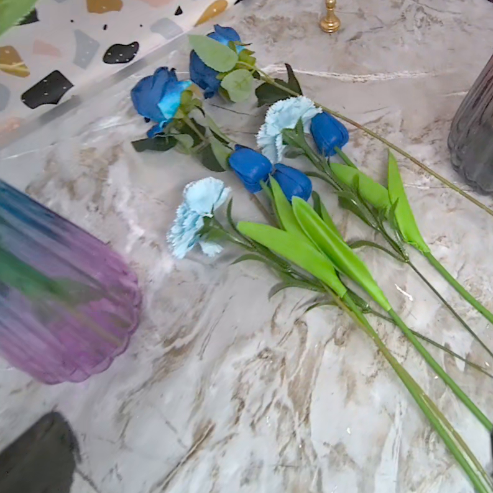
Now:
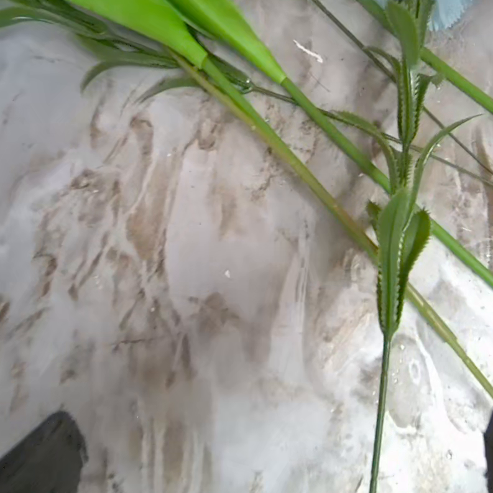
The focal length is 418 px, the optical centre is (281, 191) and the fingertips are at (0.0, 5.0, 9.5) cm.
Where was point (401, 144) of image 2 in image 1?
[463, 360]
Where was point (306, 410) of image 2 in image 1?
out of view
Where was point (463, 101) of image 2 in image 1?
out of view
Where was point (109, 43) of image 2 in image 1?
[288, 274]
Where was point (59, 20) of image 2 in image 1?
[264, 259]
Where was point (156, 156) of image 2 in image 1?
[308, 345]
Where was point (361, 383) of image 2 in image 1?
out of view
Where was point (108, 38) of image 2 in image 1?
[289, 271]
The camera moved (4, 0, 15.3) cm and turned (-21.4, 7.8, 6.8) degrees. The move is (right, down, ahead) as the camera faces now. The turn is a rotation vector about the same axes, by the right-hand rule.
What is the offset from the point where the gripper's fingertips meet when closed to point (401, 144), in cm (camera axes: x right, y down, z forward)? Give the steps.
Match in image 1: (463, 360)
Lens distortion: small, but non-square pixels can throw off triangulation
Depth ~ 19.5 cm
Right of the camera = (x - centre x) * depth / focal length = (401 - 281) * 19.5 / 418 = 5.6 cm
Down from the camera = (y - centre y) * depth / focal length = (144 - 191) * 19.5 / 418 = -2.2 cm
From the fingertips = (right, down, depth) - fingertips = (5.6, -2.2, 19.5) - (0.0, 5.0, 9.5) = (5.6, -7.2, 10.0) cm
Would closing now pinch that exact spot? no
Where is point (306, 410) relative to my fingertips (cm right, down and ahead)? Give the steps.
Match in image 1: out of view, so can't triangulate
Depth ~ 18.0 cm
Right of the camera ~ 1.1 cm
Down from the camera ~ 8.8 cm
From the fingertips = (right, down, depth) - fingertips = (1.1, 8.8, 18.0) - (0.0, 5.0, 9.5) = (1.1, 3.8, 8.5) cm
Would closing now pinch that exact spot? no
